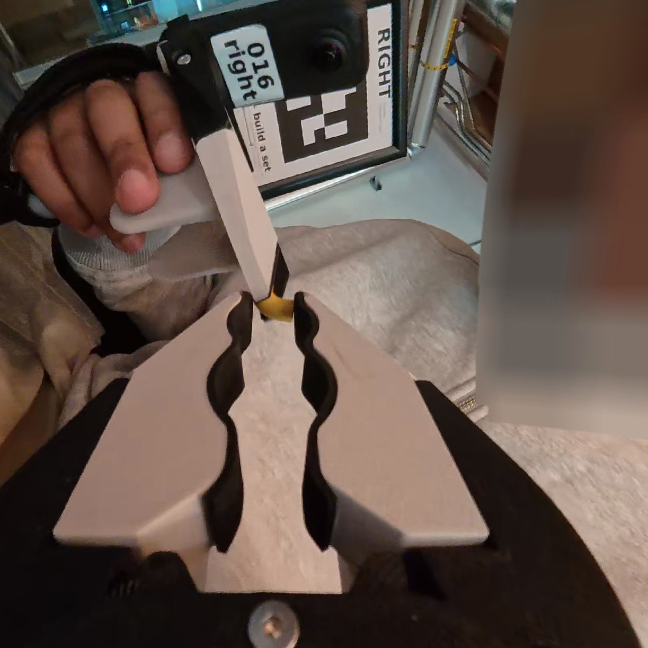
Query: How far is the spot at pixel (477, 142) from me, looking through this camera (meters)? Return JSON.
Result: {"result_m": 3.2}
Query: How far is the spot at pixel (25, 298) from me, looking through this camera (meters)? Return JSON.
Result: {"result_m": 1.6}
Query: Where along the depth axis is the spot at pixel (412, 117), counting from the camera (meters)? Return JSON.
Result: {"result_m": 3.1}
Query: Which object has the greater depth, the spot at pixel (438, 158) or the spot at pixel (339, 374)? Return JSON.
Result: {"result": "spot at pixel (438, 158)"}
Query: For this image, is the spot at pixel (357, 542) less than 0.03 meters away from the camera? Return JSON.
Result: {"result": false}
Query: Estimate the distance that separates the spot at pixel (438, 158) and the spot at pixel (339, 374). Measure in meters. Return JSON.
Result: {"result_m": 3.6}
